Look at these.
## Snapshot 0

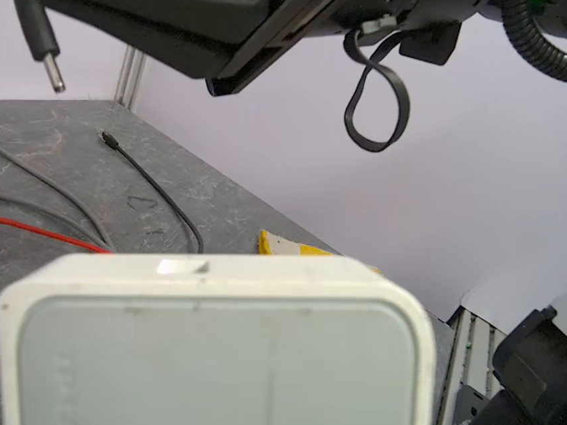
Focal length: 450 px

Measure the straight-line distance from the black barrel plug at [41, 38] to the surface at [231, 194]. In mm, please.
Around 604 mm.

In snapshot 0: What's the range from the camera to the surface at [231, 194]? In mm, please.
Around 723 mm.

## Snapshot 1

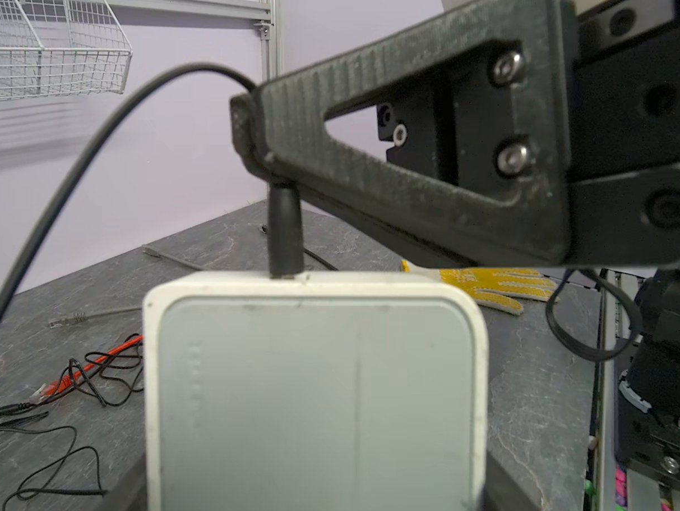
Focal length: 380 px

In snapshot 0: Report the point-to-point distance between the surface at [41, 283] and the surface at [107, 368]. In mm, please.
Around 16 mm.

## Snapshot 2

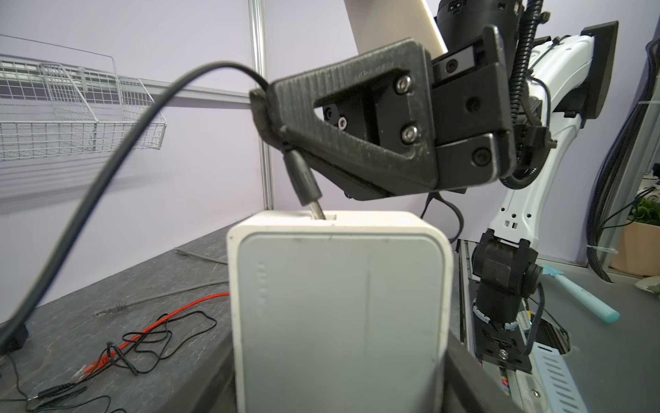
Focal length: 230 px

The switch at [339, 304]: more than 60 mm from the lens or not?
Yes.

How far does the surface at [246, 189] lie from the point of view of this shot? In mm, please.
Around 898 mm.

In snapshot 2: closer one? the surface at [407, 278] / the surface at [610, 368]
The surface at [407, 278].

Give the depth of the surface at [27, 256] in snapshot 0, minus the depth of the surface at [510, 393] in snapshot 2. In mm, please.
325 mm.

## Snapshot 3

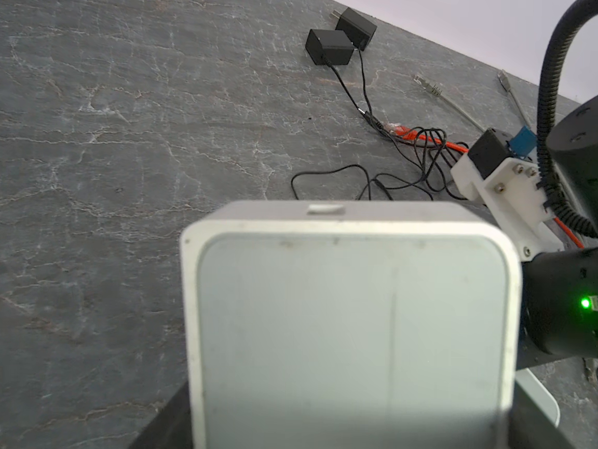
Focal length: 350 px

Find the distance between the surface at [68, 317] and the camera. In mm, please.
Around 230 mm.

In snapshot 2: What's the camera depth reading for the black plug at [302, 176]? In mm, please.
Around 81 mm.

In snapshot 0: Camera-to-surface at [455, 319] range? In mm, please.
Around 770 mm.

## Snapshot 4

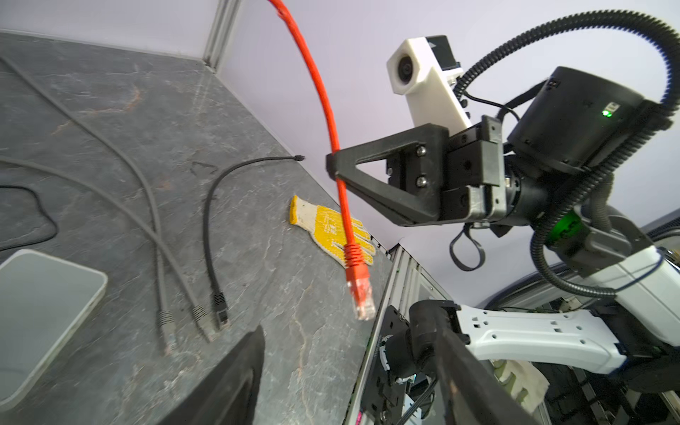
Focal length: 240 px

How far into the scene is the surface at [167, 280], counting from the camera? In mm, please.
Around 289 mm.

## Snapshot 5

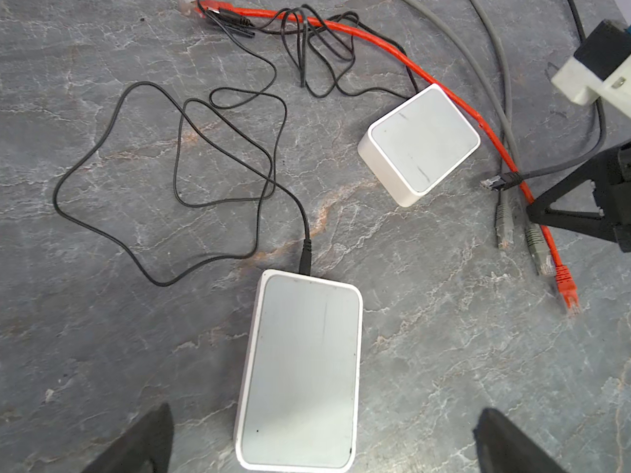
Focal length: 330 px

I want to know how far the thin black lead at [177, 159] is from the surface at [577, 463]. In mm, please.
Around 376 mm.

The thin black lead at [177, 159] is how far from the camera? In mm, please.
Around 238 mm.

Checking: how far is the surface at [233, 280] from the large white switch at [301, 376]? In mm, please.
Around 74 mm.

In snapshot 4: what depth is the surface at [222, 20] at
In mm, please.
Around 616 mm.

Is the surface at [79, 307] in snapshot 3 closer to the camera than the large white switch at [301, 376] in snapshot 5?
No.

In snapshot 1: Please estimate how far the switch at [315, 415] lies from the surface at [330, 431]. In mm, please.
Around 4 mm.

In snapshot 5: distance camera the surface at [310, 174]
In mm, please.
Around 267 mm.

